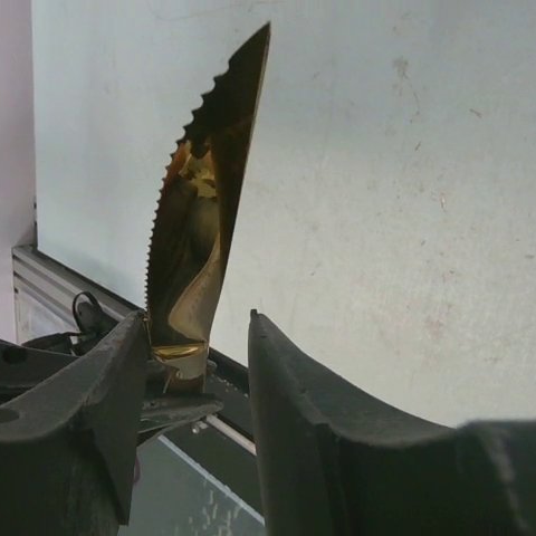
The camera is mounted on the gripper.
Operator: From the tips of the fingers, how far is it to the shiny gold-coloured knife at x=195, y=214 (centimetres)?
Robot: I estimate 3.5 centimetres.
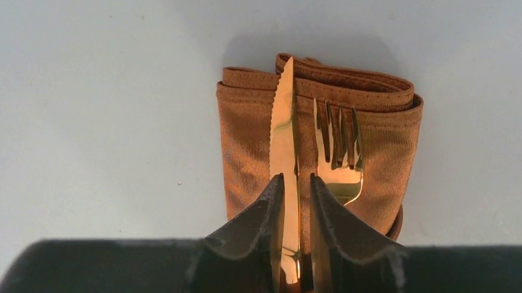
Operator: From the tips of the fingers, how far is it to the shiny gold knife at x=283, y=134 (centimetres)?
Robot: I estimate 2.4 centimetres.
